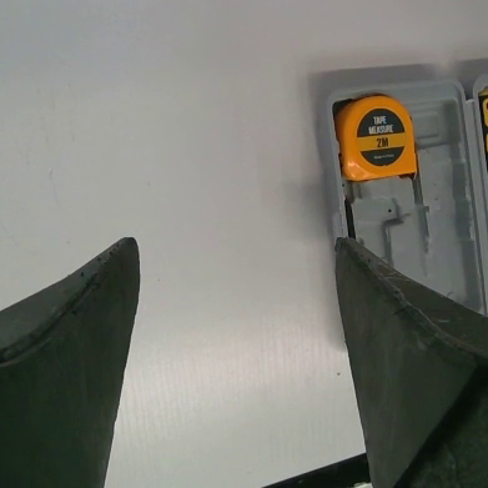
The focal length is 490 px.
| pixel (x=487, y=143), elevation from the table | 0.9in |
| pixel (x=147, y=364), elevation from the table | 0.0in |
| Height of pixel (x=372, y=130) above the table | 1.1in |
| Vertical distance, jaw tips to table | 7.0in |
